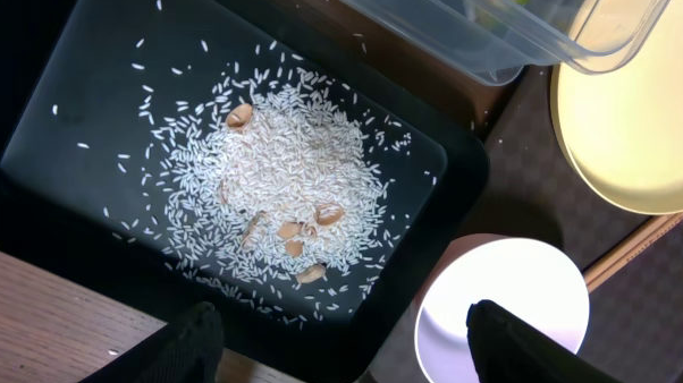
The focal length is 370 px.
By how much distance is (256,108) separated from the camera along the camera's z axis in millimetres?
232

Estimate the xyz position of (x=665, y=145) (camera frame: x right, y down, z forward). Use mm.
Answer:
(245, -35, 276)

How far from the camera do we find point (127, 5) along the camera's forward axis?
21.3 centimetres

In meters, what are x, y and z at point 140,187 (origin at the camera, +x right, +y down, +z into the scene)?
(-0.128, -0.003, 0.234)

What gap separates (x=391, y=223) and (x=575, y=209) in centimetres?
14.3

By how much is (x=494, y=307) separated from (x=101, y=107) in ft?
0.79

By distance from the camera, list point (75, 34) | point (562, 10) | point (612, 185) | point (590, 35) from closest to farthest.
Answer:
point (590, 35) → point (75, 34) → point (562, 10) → point (612, 185)

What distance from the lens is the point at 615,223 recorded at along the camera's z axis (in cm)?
28.4

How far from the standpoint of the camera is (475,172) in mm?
232

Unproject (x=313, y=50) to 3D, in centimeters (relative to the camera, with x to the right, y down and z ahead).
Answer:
(-1.6, -8.3, 21.7)

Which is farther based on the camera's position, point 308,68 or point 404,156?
point 404,156

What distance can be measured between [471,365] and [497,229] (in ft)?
0.35

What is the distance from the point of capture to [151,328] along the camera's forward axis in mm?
257

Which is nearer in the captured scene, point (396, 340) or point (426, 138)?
point (426, 138)

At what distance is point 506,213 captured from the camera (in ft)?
0.89

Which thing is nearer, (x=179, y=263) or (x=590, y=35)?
(x=590, y=35)

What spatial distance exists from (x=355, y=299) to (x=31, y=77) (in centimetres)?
24.6

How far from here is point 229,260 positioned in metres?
0.25

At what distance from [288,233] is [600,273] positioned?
24.9 cm

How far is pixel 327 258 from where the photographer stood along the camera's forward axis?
25.9 cm

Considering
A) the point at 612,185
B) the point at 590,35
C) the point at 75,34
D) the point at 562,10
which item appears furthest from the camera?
the point at 612,185

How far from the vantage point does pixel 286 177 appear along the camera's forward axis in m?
0.24

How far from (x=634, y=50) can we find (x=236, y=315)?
0.26 m
